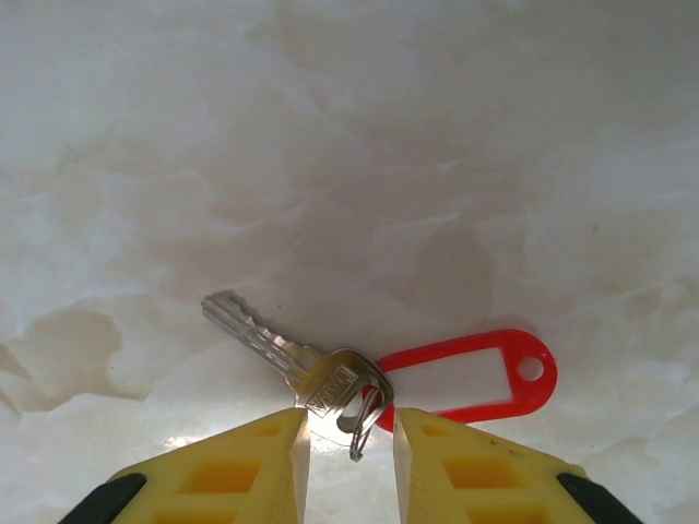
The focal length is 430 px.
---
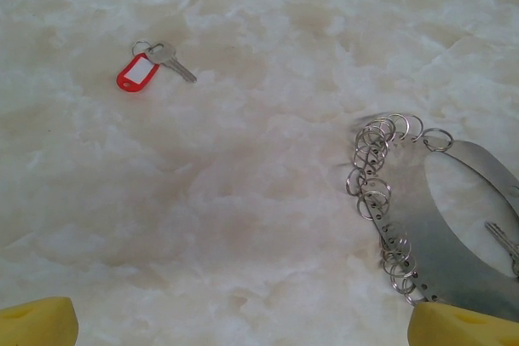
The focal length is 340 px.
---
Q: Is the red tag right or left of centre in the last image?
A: left
